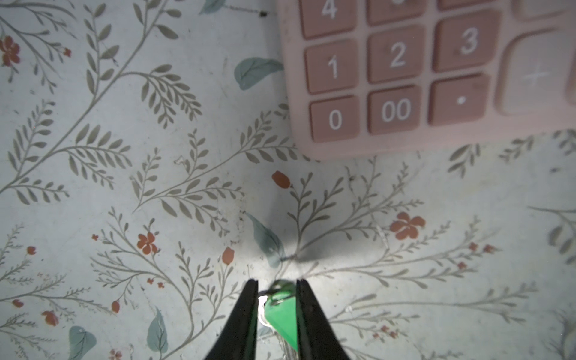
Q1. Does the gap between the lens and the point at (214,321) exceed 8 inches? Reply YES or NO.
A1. NO

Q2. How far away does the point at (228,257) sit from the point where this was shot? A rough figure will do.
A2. 4 inches

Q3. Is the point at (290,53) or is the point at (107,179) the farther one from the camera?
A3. the point at (107,179)

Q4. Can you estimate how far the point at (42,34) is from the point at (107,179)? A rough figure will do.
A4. 3 inches

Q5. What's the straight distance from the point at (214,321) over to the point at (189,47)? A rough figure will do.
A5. 5 inches

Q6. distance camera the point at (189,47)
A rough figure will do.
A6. 4 inches

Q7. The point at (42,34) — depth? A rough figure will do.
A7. 4 inches

